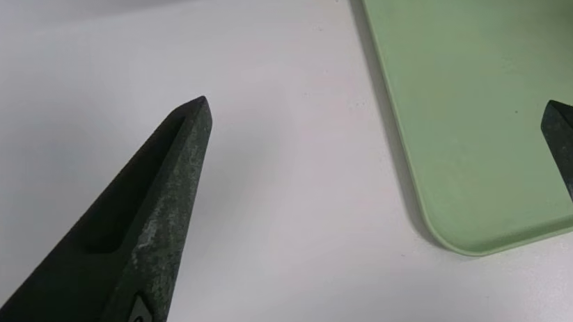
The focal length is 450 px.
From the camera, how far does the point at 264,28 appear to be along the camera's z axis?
32.3 centimetres

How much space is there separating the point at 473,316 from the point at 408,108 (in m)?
0.142

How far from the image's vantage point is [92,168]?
31.5 cm

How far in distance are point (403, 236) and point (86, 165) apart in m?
0.214

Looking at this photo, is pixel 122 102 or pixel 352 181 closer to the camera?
pixel 352 181

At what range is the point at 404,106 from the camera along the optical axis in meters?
0.304

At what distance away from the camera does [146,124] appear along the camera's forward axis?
1.040 feet

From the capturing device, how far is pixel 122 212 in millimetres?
88

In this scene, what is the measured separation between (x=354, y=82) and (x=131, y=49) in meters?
0.159

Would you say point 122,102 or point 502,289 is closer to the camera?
point 502,289

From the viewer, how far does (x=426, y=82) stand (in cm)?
30.6

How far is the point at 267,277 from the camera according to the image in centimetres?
29.5

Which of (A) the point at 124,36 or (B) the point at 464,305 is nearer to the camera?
(B) the point at 464,305

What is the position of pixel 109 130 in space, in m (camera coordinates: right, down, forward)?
(-0.117, -0.021, 0.318)

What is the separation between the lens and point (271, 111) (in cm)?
31.2

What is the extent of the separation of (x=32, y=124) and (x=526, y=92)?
34.2 centimetres

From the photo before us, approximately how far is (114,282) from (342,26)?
0.279 metres

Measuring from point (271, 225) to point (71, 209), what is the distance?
130mm

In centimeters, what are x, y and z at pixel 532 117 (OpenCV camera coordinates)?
(17.4, -3.0, 29.6)

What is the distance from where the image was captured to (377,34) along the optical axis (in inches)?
12.29

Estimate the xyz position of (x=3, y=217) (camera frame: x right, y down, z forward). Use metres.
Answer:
(-0.179, 0.035, 0.314)
